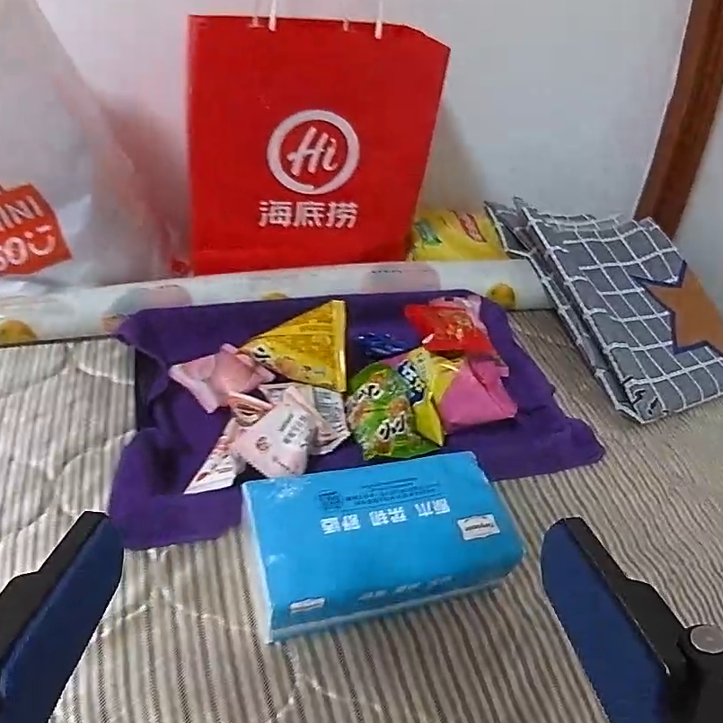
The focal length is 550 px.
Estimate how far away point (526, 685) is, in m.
0.289
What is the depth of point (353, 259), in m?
0.569
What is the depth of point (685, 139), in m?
0.658
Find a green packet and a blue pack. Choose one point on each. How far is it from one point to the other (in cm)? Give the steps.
Green packet: pixel (378, 399), depth ≈ 41.0 cm
Blue pack: pixel (383, 536), depth ≈ 30.0 cm
Offset in the image plane ≈ 7.2 cm
Depth offset = 41.0 − 30.0 = 11.0 cm
Straight-line distance = √(offset in the image plane² + depth offset²) = √(7.2² + 11.0²) = 13.1 cm
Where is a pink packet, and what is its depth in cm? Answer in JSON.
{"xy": [219, 374], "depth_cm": 43.4}
